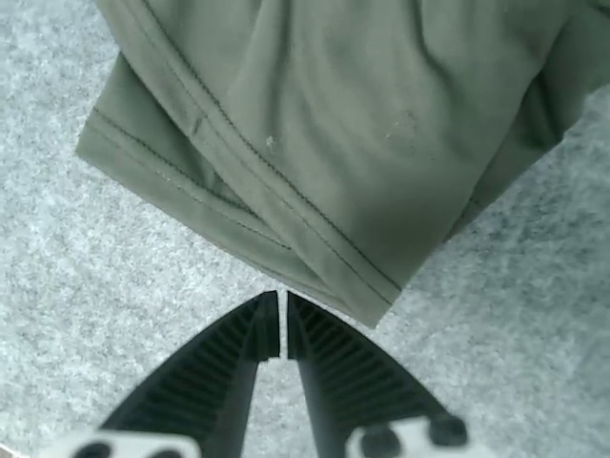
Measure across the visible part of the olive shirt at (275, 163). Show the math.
Real size ≈ 16.4 cm
Endpoints: (91, 163), (532, 163)
Apparent size = 532 - 91 = 441 px
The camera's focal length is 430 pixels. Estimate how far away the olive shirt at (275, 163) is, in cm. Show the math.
Distance from the camera = focal length × real size / apparent size = 430 × 16.4 / 441 = 16.0 cm
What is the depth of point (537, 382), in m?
0.169
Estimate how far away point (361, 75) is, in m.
0.155
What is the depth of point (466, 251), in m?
0.166
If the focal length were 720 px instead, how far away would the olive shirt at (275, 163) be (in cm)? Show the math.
Distance from the camera = focal length × real size / apparent size = 720 × 16.4 / 441 = 26.8 cm
